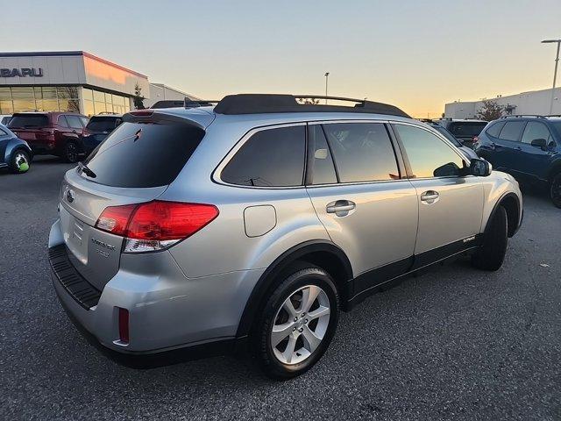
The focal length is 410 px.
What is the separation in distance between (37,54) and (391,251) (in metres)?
39.1

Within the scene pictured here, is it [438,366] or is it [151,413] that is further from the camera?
[438,366]

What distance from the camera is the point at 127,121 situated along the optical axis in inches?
115

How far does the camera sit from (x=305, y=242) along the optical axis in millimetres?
2500

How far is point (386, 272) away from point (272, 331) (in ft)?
3.92

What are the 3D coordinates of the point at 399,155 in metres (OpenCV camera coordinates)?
(0.96, -0.44, 3.34)

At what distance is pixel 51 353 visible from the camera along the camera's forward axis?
2838 mm

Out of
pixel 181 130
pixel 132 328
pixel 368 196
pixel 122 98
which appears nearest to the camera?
pixel 132 328

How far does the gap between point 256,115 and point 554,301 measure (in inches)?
131

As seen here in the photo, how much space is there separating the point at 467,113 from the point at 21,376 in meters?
67.0

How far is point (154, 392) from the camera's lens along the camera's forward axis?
98.7 inches

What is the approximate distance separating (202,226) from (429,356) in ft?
6.31

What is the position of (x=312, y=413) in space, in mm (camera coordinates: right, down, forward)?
(182, 1156, 2350)

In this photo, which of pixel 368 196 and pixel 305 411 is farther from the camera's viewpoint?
pixel 368 196

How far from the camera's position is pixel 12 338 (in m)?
3.03

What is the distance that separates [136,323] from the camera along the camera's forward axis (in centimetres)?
202

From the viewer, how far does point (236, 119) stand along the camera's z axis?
245 cm

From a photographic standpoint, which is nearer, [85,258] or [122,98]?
[85,258]

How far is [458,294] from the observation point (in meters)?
3.99

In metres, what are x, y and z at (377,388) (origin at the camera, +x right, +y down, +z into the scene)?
(0.60, 1.11, 2.57)

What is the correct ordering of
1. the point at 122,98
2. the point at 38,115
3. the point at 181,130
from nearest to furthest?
the point at 181,130 < the point at 38,115 < the point at 122,98

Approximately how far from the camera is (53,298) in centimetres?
365

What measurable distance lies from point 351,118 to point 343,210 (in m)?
0.76
